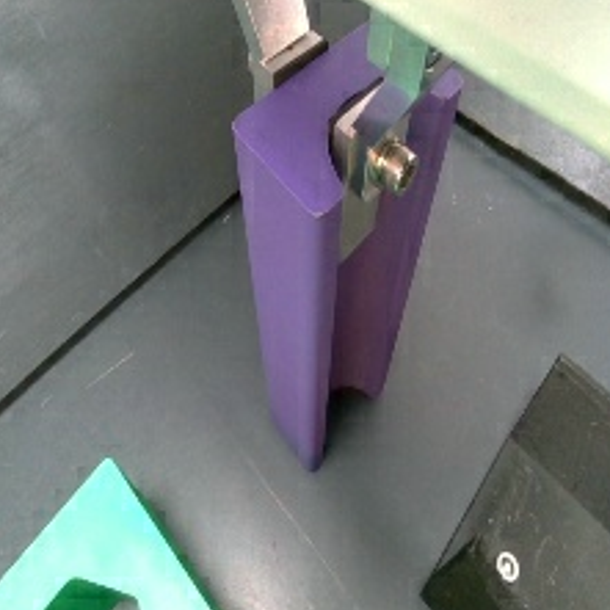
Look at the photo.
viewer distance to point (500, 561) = 19.8 cm
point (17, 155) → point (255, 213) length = 18.2 cm
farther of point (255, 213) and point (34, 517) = Point (34, 517)
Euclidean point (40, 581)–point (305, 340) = 12.2 cm
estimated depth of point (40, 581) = 16.0 cm
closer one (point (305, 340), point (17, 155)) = Point (305, 340)
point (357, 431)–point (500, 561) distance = 7.9 cm
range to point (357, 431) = 23.6 cm
